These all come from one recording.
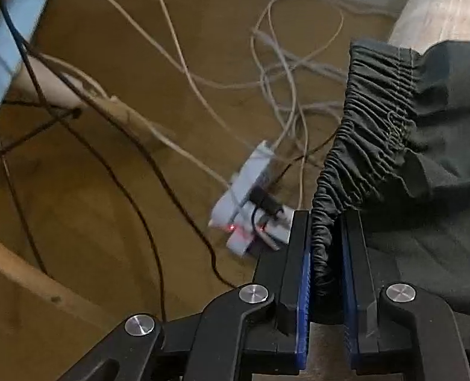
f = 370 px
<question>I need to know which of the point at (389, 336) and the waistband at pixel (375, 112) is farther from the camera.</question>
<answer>waistband at pixel (375, 112)</answer>
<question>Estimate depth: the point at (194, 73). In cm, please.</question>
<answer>73.1</answer>
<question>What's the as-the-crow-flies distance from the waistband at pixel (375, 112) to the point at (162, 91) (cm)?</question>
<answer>66.5</answer>
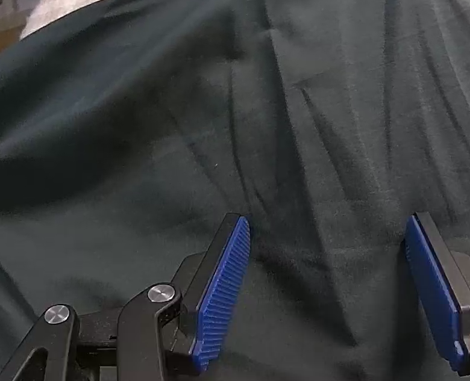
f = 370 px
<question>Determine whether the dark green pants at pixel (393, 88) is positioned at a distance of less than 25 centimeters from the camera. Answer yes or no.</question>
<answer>yes</answer>
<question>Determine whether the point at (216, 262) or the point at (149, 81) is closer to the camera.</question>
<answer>point at (216, 262)</answer>
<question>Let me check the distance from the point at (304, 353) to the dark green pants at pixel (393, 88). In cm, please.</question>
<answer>9.9</answer>
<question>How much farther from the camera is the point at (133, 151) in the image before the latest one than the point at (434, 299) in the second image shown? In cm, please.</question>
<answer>62.4</answer>
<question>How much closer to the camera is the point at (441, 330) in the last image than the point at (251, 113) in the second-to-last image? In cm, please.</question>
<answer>57.9</answer>
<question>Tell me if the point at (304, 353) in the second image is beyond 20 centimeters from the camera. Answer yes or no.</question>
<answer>no</answer>
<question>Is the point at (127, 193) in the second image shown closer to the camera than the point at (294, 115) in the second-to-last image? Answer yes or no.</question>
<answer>yes</answer>
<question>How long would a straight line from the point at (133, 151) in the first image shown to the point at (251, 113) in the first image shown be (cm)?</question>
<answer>24.3</answer>
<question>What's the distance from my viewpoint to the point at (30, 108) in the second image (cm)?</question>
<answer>15.7</answer>
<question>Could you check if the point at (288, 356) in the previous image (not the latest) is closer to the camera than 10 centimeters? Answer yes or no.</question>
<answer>yes</answer>
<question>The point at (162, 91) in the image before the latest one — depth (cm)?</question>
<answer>73.9</answer>
